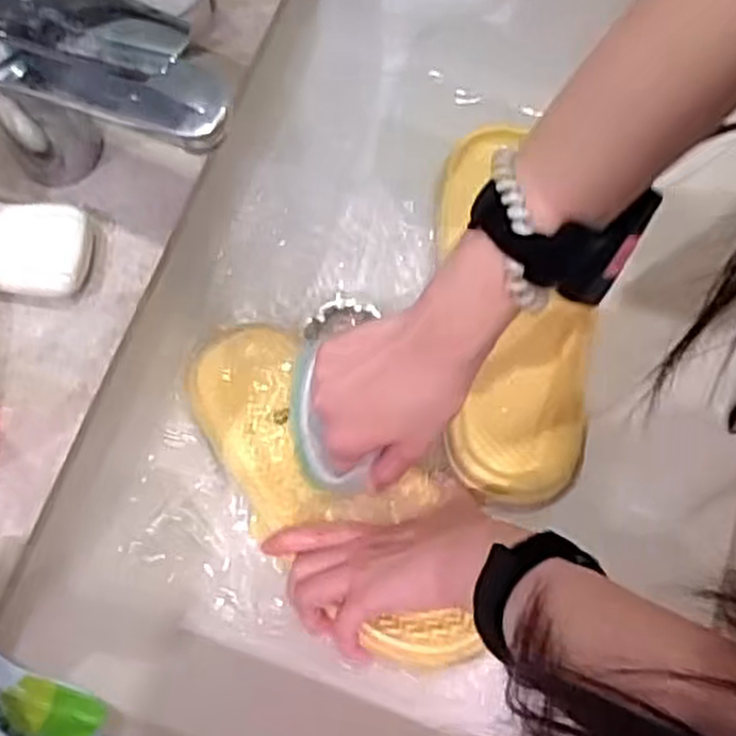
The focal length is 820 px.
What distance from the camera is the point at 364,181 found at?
61.2cm

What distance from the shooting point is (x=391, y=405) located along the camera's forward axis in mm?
434

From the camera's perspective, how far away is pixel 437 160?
0.617 metres

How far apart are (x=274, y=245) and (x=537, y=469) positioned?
0.243 metres

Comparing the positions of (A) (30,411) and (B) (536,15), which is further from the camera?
(B) (536,15)

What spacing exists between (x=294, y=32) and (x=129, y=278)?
0.814ft

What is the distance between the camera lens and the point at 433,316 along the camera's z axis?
41.4 cm

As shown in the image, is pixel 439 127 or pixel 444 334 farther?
pixel 439 127

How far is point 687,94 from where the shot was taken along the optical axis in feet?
1.050

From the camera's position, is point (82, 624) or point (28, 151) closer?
point (28, 151)

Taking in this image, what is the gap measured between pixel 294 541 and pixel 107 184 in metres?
0.237

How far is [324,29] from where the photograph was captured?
0.571 meters

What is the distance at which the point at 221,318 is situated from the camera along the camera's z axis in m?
0.574

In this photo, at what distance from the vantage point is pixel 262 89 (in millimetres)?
557

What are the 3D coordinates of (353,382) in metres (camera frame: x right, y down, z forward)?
(-0.008, 0.008, 0.440)

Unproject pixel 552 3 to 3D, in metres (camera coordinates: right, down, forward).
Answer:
(0.125, -0.248, 0.556)

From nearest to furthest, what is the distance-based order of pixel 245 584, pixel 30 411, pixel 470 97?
pixel 30 411 → pixel 245 584 → pixel 470 97

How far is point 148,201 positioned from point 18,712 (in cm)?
24.8

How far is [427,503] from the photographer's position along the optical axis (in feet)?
1.702

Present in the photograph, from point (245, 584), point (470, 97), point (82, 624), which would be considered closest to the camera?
point (82, 624)

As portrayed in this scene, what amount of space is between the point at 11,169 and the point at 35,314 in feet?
0.280

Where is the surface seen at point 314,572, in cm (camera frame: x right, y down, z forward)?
(-3.2, 12.1, 48.6)

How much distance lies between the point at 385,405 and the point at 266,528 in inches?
5.20
